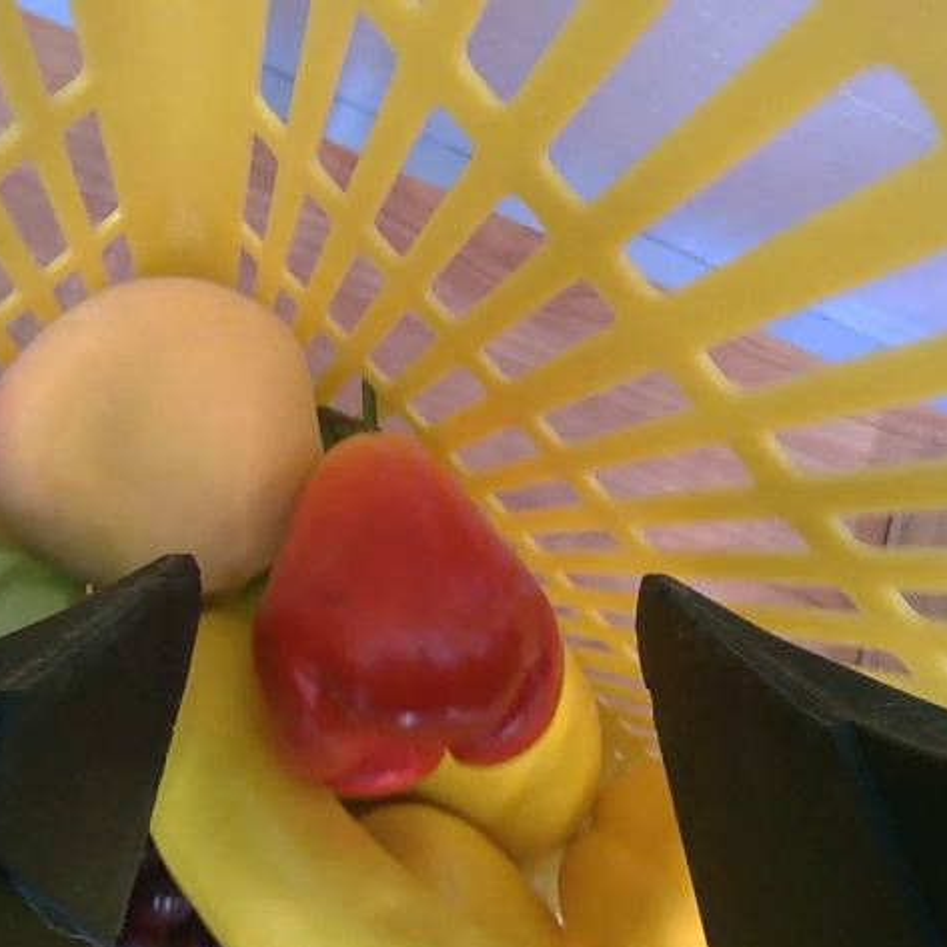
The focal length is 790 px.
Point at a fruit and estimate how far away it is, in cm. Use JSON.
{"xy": [151, 431], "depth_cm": 16.8}
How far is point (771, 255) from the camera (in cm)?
8.5
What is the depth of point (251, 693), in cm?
16.7
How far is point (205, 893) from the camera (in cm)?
15.4
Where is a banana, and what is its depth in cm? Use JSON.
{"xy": [283, 875], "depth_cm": 14.9}
